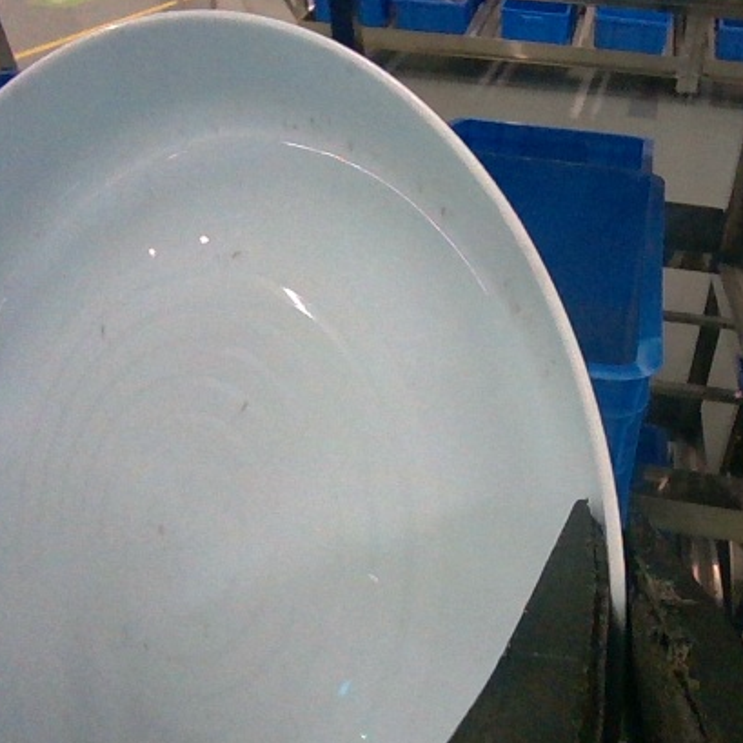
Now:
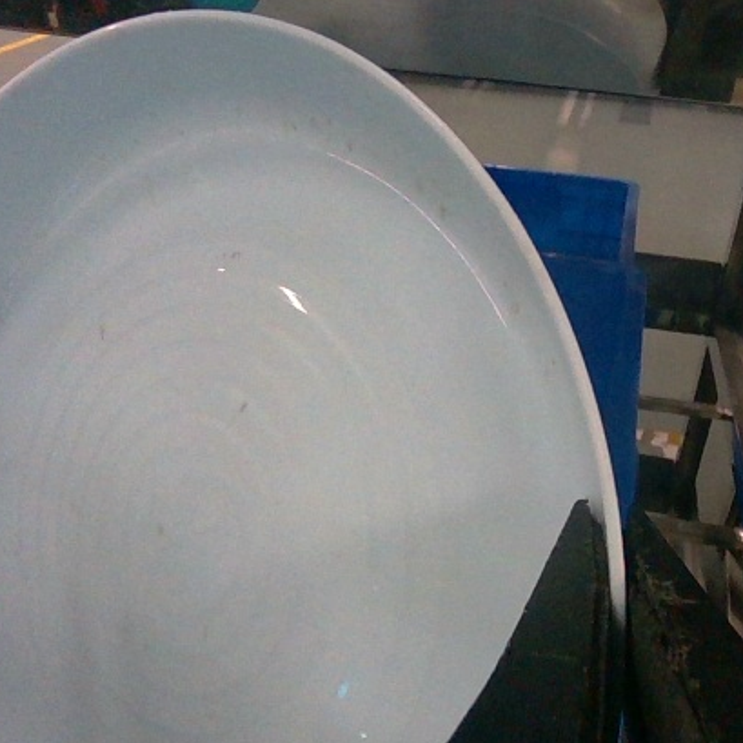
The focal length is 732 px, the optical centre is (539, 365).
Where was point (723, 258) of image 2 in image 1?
[725, 204]
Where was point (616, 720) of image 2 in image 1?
on the gripper
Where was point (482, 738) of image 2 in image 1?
on the gripper
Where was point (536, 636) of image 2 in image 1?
on the gripper
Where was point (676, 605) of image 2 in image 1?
on the gripper
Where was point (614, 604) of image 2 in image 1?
on the gripper
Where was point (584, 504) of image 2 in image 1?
on the gripper
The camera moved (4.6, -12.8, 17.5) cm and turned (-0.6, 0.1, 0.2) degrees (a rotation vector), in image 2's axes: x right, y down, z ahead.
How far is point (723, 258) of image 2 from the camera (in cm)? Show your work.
Same point in image 1: (725, 204)
Lens distortion: small
With the camera's turn undone = (725, 204) rotated by (0.6, -0.1, -0.2) degrees = (724, 195)
Shift in y = 195 − 258 = -63 px
Pixels from centre = 195 − 365 = -170 px
Depth = (focal length × move down − pixels from centre × move ahead) / shift = (732 × (-12.8) − (-170) × 17.5) / (-63) = (-9369.6 − (-2975)) / (-63) = -6394.6 / (-63) = 101.5 cm
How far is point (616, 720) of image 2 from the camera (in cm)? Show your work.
Same point in image 1: it moves with the camera, so can't triangulate
Depth ≈ 8.3 cm
